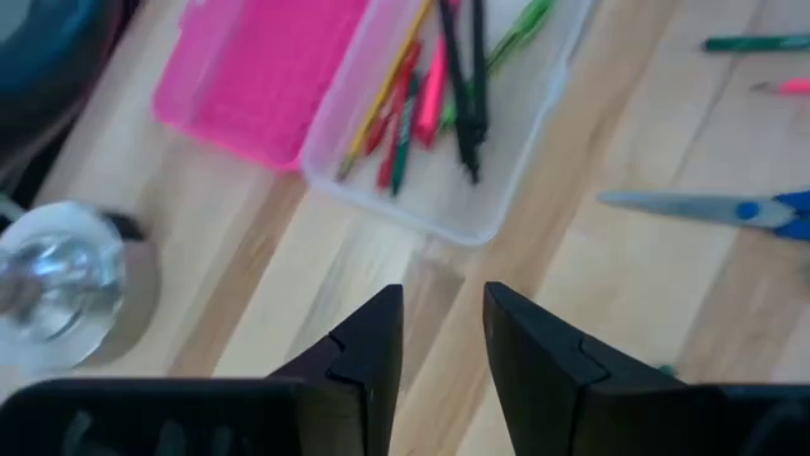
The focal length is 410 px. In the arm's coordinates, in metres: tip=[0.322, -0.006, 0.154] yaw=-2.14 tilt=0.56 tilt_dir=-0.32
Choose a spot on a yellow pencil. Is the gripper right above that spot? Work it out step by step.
Yellow pencil: pixel (381, 99)
Going straight down, the gripper lands at: (463, 308)
Gap right in the image: about -0.051 m
Gap up in the image: about 0.143 m
Image right, in the arm's axes = (cos(yaw), sin(yaw)) = (cos(-2.14), sin(-2.14)) = (-0.539, -0.842)
Image up, in the arm's axes = (-sin(yaw), cos(yaw)) = (0.842, -0.539)
Move = gap right * image right + gap up * image up = -0.051 * (-0.539, -0.842) + 0.143 * (0.842, -0.539) = (0.148, -0.034) m
New position = tip + move = (0.322, -0.006) + (0.148, -0.034) = (0.470, -0.040) m
Length of the move = sqrt(0.148^2 + (-0.034)^2) = 0.152 m
Lined up (within 0.02 m)? 0.152 >= 0.02, so no
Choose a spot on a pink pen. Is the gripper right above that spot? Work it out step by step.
Pink pen: pixel (425, 127)
Going straight down, the gripper lands at: (463, 308)
Gap right in the image: about -0.020 m
Gap up in the image: about 0.117 m
Image right, in the arm's axes = (cos(yaw), sin(yaw)) = (cos(-2.14), sin(-2.14)) = (-0.539, -0.842)
Image up, in the arm's axes = (-sin(yaw), cos(yaw)) = (0.842, -0.539)
Move = gap right * image right + gap up * image up = -0.020 * (-0.539, -0.842) + 0.117 * (0.842, -0.539) = (0.109, -0.046) m
New position = tip + move = (0.322, -0.006) + (0.109, -0.046) = (0.431, -0.052) m
Length of the move = sqrt(0.109^2 + (-0.046)^2) = 0.118 m
Lined up (within 0.02 m)? 0.118 >= 0.02, so no
